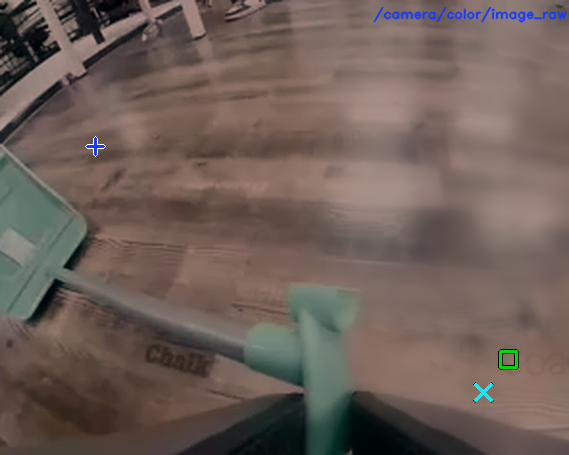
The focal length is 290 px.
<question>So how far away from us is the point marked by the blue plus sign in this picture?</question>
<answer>0.802m</answer>
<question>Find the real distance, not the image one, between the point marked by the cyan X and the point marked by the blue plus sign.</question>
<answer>1.047m</answer>
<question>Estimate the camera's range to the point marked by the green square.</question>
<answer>0.248m</answer>
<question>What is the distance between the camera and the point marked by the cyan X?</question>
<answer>0.238m</answer>
